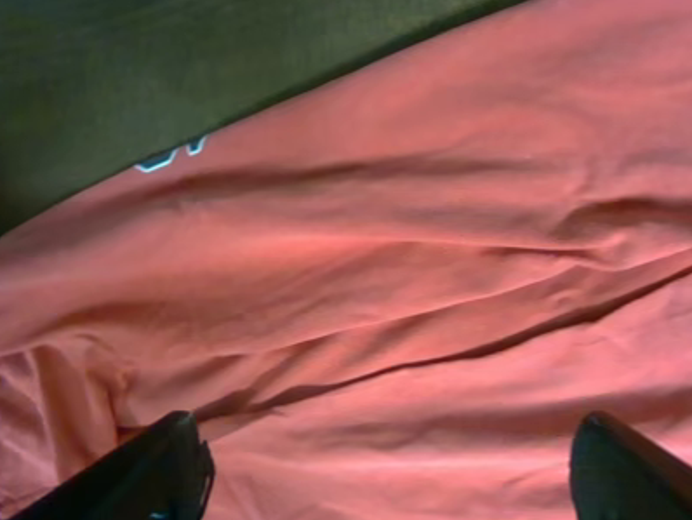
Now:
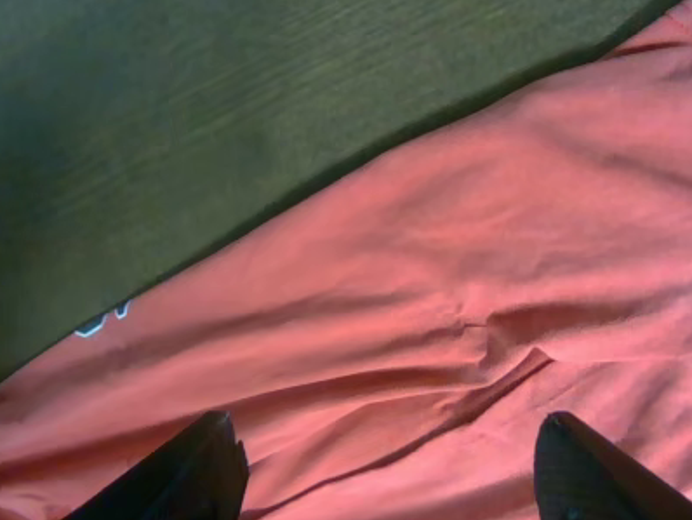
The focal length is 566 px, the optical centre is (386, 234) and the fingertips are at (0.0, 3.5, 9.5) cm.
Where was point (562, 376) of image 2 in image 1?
out of view
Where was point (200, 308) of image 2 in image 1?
[291, 150]
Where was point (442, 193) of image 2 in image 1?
[619, 46]
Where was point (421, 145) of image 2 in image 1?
out of view
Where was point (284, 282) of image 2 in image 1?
[398, 129]
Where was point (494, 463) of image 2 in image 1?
[606, 372]
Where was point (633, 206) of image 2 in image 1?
out of view
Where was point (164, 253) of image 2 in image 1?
[259, 86]
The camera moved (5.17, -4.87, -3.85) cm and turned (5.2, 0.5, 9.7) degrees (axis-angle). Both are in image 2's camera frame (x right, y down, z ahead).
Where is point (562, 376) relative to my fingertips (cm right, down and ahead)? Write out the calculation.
In image 1: out of view, so can't triangulate
Depth by eye: about 26.6 cm
Right of the camera = (x - centre x) * depth / focal length = (562 - 386) * 26.6 / 566 = 8.3 cm
Down from the camera = (y - centre y) * depth / focal length = (376 - 234) * 26.6 / 566 = 6.7 cm
From the fingertips = (right, down, depth) - fingertips = (8.3, 6.7, 26.6) - (0.0, 3.5, 9.5) = (8.3, 3.2, 17.1) cm
Between the fingers? no
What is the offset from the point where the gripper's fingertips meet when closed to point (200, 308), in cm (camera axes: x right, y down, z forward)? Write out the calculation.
In image 1: (291, 150)
Lens distortion: small
Without the rotation = (291, 150) rotated by (-5.2, -0.5, -9.7) degrees = (278, 219)
Disparity in y = 219 - 308 = -89 px
Pixels from centre = 219 - 234 = -15 px
Depth = (focal length * move down - pixels from centre * move ahead) / disparity = (566 * (-4.87) - (-15) * (-3.85)) / (-89) = (-2756.42 - 57.75) / (-89) = -2814.17 / (-89) = 31.6 cm
Right of the camera = (x - centre x) * depth / focal length = (200 - 386) * 31.6 / 566 = -10.4 cm
Down from the camera = (y - centre y) * depth / focal length = (308 - 234) * 31.6 / 566 = 4.1 cm
From the fingertips = (right, down, depth) - fingertips = (-10.4, 4.1, 31.6) - (0.0, 3.5, 9.5) = (-10.4, 0.6, 22.1) cm
Between the fingers? no
